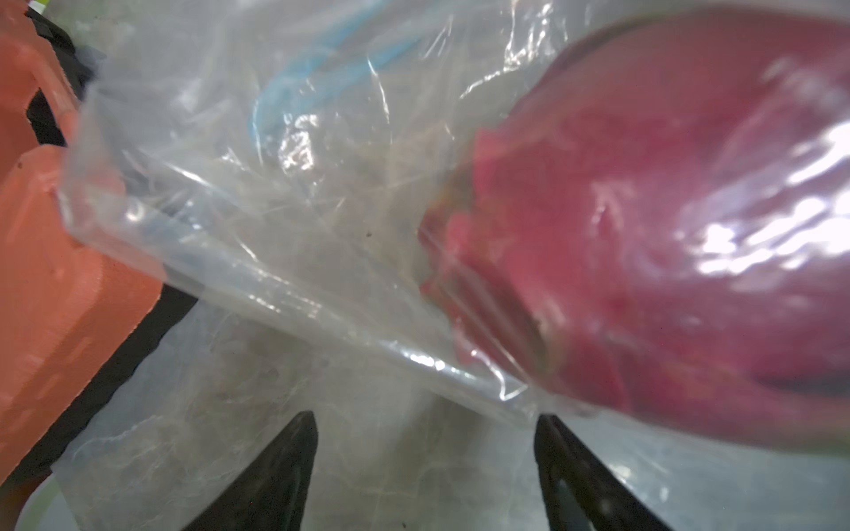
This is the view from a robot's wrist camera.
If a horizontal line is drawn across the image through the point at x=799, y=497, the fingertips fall above it.
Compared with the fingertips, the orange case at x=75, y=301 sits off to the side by 15.2 centimetres to the left.
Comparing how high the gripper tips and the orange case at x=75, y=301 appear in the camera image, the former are lower.
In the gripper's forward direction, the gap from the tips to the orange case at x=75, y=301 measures 4.7 centimetres.
